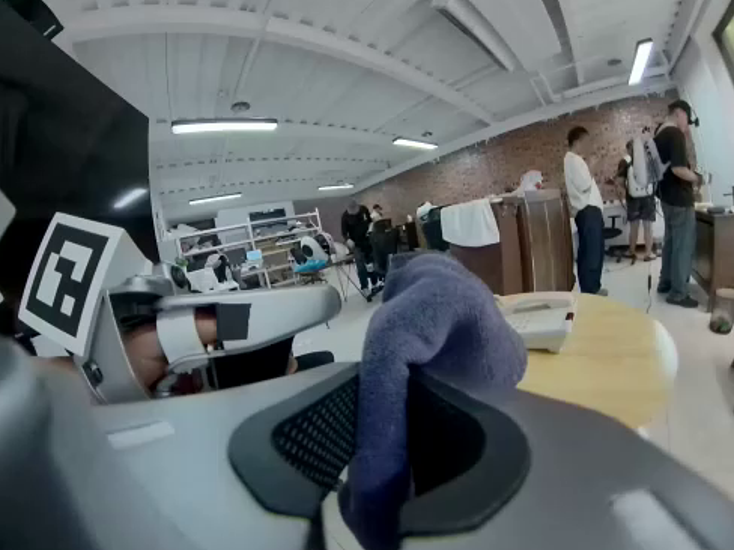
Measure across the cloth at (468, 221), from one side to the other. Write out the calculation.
Actual span ≈ 22.7 cm
Opposite edges: (465, 204), (473, 245)
Apparent span = √((473 - 465)² + (245 - 204)²) = 42 px
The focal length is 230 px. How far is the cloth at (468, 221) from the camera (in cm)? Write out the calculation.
Depth = focal length × actual span / apparent span = 230 × 22.7 / 42 = 124.3 cm
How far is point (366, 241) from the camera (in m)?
3.287
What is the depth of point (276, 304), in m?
0.122
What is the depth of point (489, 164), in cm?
423.4
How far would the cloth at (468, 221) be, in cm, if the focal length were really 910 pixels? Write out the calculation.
Depth = focal length × actual span / apparent span = 910 × 22.7 / 42 = 491.8 cm
